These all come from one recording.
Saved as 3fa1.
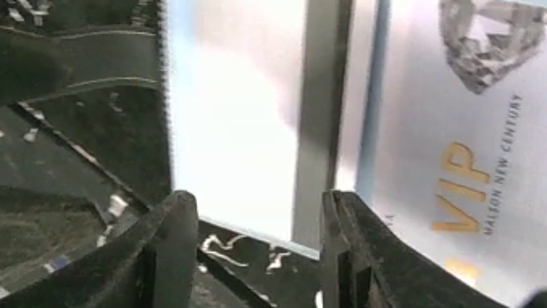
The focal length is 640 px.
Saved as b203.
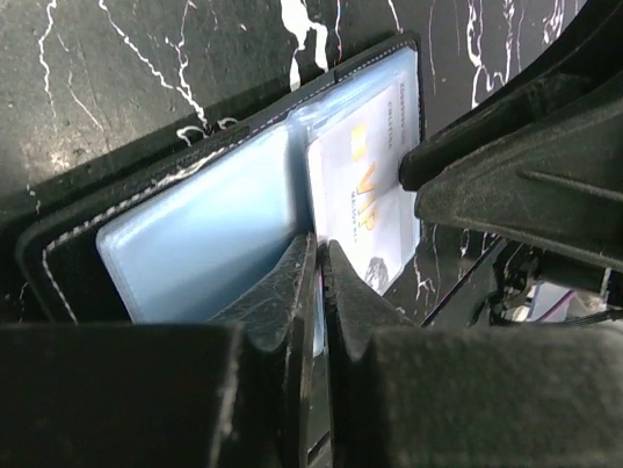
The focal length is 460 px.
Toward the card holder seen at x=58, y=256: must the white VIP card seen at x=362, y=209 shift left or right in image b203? left
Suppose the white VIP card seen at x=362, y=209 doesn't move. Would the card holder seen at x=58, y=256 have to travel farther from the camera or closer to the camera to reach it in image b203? farther
